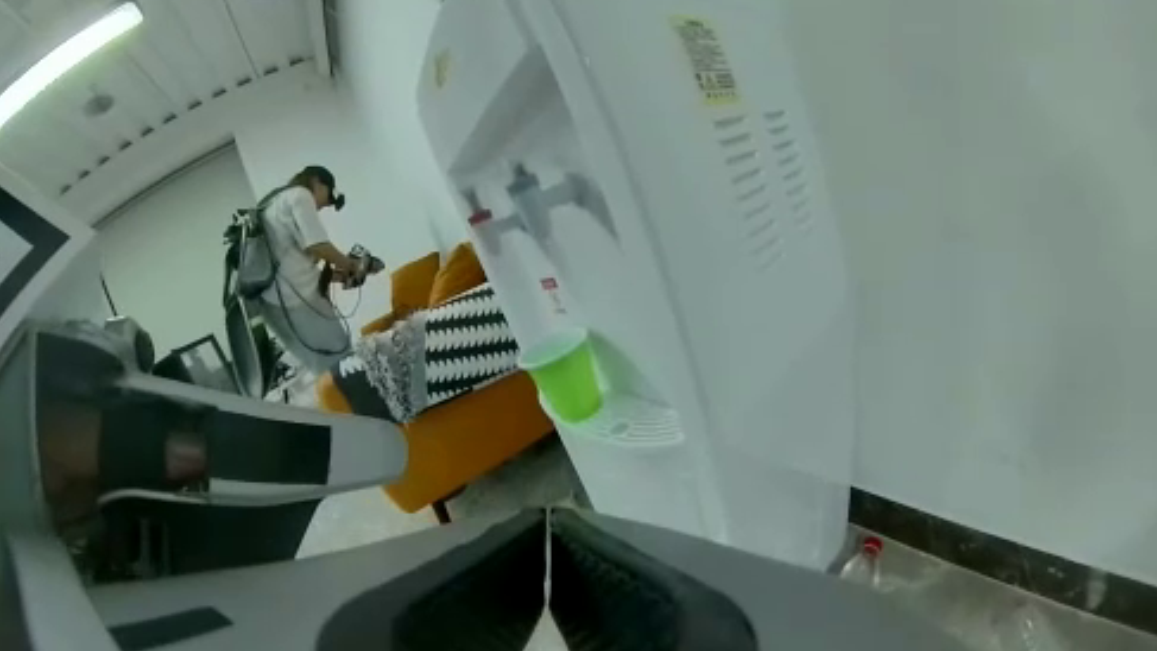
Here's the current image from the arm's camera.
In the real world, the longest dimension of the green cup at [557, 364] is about 9.1 cm.
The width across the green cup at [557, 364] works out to 5.8 cm.
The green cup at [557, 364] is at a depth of 31.3 cm.
